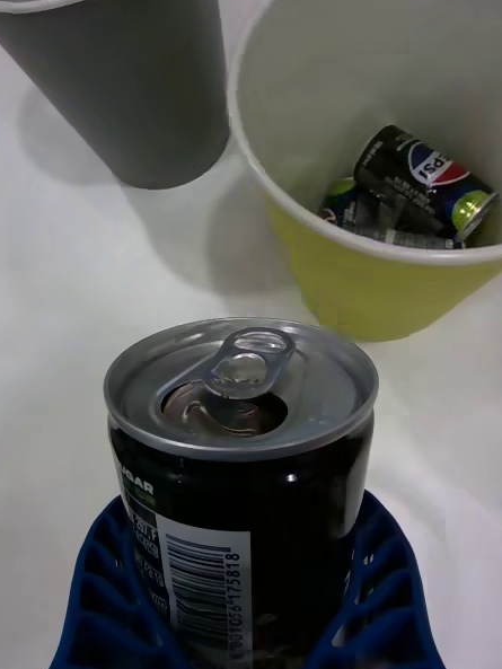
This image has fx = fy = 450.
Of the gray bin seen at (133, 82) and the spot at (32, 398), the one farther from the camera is the spot at (32, 398).
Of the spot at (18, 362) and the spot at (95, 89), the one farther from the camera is the spot at (18, 362).
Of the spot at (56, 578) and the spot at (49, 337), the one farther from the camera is the spot at (49, 337).
